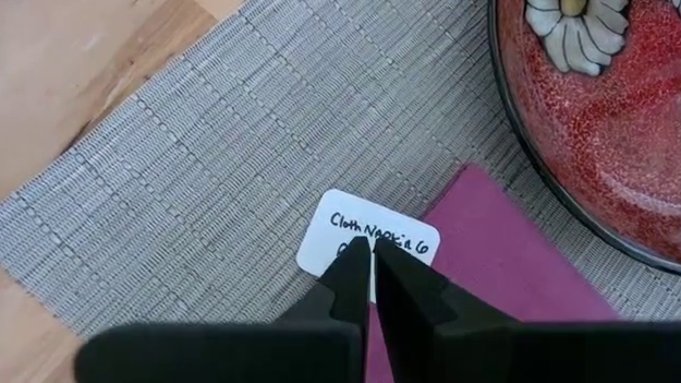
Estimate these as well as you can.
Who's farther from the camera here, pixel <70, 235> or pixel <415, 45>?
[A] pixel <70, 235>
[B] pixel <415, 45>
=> B
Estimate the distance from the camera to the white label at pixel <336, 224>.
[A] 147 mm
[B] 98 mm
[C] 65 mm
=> A
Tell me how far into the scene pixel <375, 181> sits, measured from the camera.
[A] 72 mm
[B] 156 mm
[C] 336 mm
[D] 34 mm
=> B
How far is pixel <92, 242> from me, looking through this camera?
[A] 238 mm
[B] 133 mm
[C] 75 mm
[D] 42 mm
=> B
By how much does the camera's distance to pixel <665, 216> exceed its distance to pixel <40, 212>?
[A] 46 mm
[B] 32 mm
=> B
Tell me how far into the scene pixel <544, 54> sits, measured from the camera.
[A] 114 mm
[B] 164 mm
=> B
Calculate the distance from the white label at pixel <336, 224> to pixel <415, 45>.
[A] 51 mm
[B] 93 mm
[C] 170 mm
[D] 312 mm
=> B
